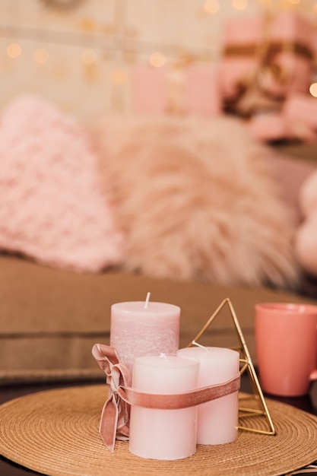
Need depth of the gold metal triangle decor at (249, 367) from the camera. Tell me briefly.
The depth is 1082 mm.
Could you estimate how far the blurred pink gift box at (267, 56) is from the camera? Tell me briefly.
The blurred pink gift box at (267, 56) sits about 2782 mm away.
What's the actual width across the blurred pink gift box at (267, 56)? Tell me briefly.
Around 258 mm, I'd say.
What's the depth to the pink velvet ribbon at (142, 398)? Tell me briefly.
Roughly 973 mm from the viewpoint.
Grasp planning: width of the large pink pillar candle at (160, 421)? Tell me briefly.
About 67 mm.
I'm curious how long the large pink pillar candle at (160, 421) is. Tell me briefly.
It's 106 mm long.
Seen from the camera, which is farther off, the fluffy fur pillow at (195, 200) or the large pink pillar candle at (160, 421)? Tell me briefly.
Farther: the fluffy fur pillow
